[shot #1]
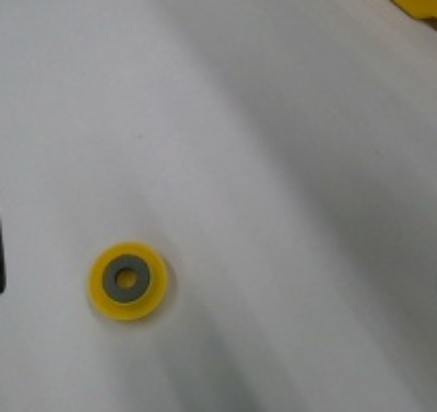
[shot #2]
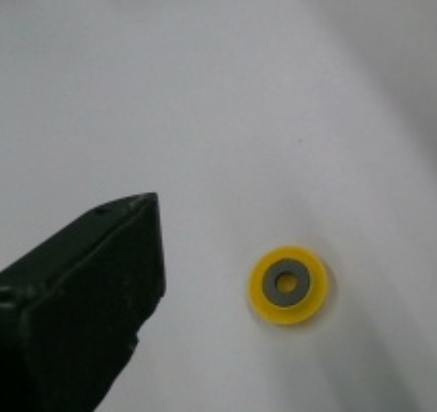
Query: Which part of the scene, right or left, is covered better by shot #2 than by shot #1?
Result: Left
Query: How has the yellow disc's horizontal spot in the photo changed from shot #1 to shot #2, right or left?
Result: Right
